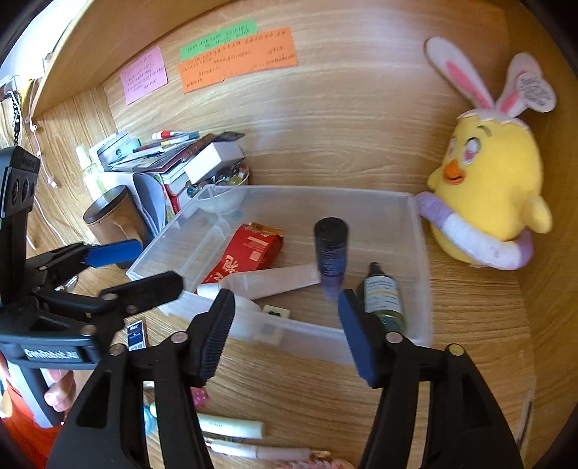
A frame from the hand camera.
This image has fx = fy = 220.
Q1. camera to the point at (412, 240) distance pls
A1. 0.176 meters

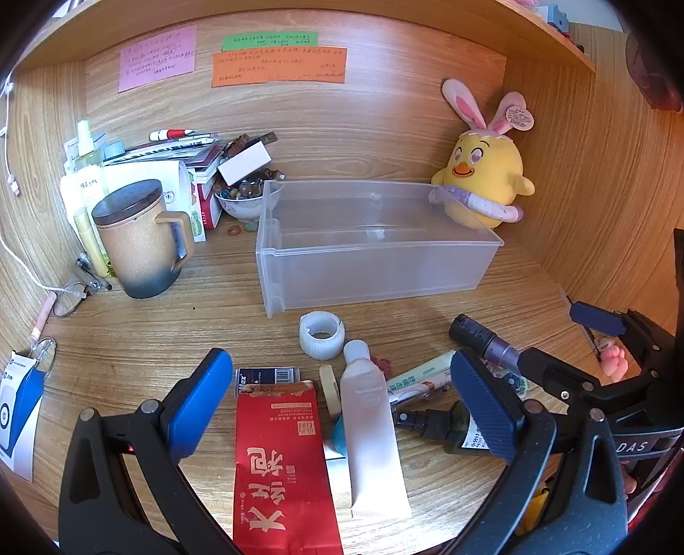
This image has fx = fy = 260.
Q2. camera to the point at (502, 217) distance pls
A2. 0.332 meters

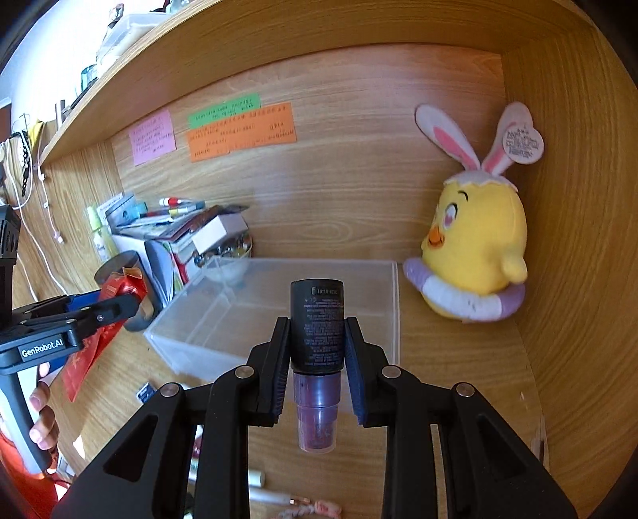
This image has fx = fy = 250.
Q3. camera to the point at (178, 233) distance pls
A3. 0.365 meters

